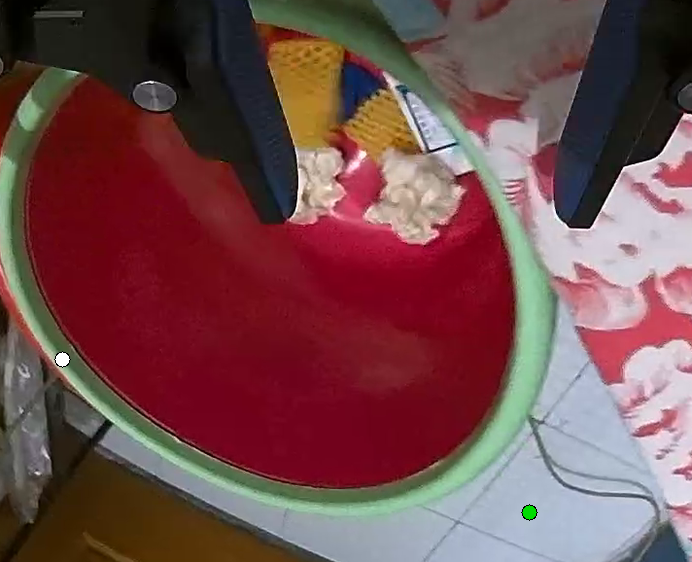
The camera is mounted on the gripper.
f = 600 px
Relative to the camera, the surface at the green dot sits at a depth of 97.5 cm.
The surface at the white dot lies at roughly 28.7 cm from the camera.
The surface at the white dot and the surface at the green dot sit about 91.3 cm from each other.
